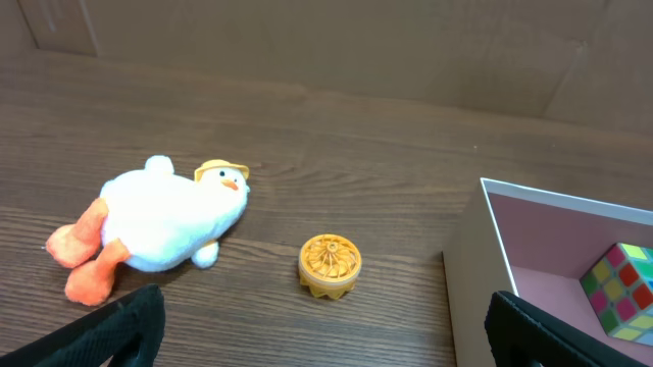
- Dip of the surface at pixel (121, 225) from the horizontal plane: 43°
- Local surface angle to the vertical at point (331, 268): 87°
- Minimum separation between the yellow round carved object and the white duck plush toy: 2.6 inches
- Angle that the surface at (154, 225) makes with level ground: 45°
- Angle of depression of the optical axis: 38°
